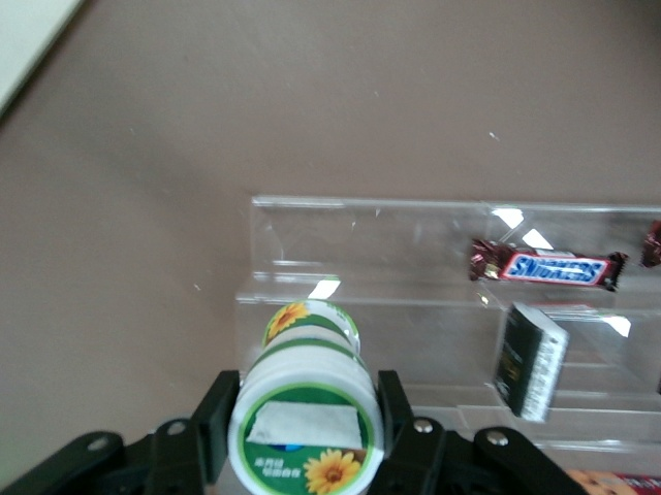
Estimate the depth separation of the spot at (67, 226) relative to the gum at (306, 419). (Unit: millimeters) No need to be exact. Return JSON.
=> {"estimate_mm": 293}
Quick one: depth of the spot at (60, 377)? (Unit: millimeters) No need to be exact. Return JSON.
=> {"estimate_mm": 459}
what depth is the spot at (433, 467) at
(Unit: millimeters) No need to be exact. Return JSON.
=> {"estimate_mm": 84}
How far do you reckon the spot at (67, 226) is from the gum at (306, 419)? (Unit: millimeters) No need to be exact. Return JSON.
=> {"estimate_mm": 412}
Determine the distance from the spot at (94, 331) to the spot at (433, 467). (Unit: millimeters) No need to be exact. Return JSON.
=> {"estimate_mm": 469}
How far back from the lens is the spot at (318, 297)? (Unit: millimeters) No need to be exact. Return JSON.
=> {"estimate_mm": 431}
